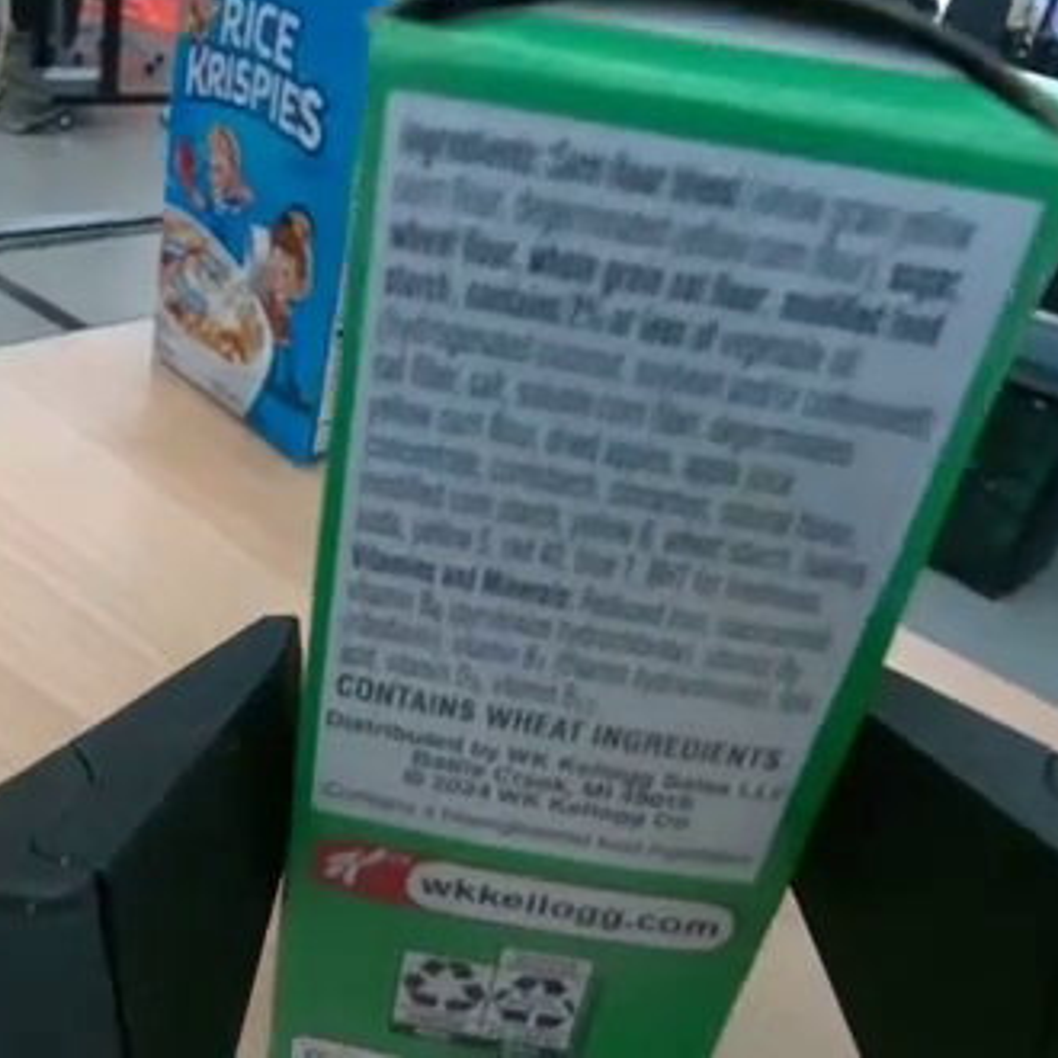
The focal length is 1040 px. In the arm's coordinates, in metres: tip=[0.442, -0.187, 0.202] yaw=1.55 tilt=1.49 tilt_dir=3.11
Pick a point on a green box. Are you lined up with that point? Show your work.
Green box: at (716, 219)
Going straight down, the gripper lands at: (445, 1039)
Error right in the image ≈ 0.000 m
Error up in the image ≈ -0.027 m, after correcting for the viewing angle (in raw pixels, the point is above the landing spot)
Image right, in the arm's axes = (cos(yaw), sin(yaw)) = (cos(1.55), sin(1.55)) = (0.021, 1.000)
Image up, in the arm's axes = (-sin(yaw), cos(yaw)) = (-1.000, 0.021)
Move = error right × image right + error up × image up = 0.000 × (0.021, 1.000) + (-0.027) × (-1.000, 0.021) = (0.027, -0.001) m
New position = tip + move = (0.442, -0.187) + (0.027, -0.001) = (0.469, -0.188) m
Distance to move = √(0.027² + (-0.001)²) = 0.027 m
Lined up (within 0.02 m)? 0.027 ≥ 0.02, so no
